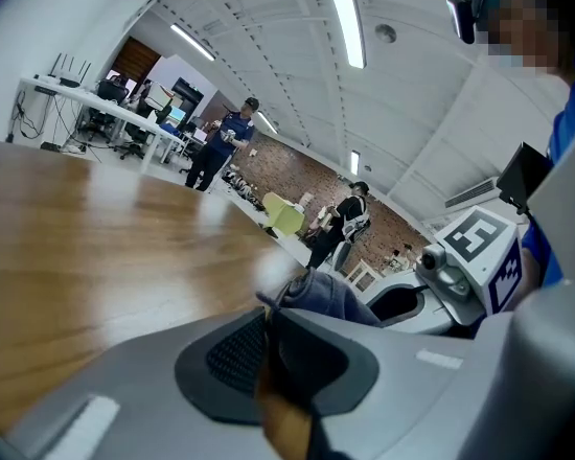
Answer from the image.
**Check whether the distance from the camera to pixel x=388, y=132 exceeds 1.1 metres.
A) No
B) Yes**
B) Yes

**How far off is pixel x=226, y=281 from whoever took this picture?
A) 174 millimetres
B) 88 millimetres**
A) 174 millimetres

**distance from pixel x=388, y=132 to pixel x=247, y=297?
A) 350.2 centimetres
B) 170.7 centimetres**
A) 350.2 centimetres

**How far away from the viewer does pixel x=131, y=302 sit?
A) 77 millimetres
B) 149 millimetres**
A) 77 millimetres

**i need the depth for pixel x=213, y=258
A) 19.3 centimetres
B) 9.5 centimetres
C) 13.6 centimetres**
A) 19.3 centimetres

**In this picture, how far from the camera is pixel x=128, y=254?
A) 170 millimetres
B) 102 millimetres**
B) 102 millimetres

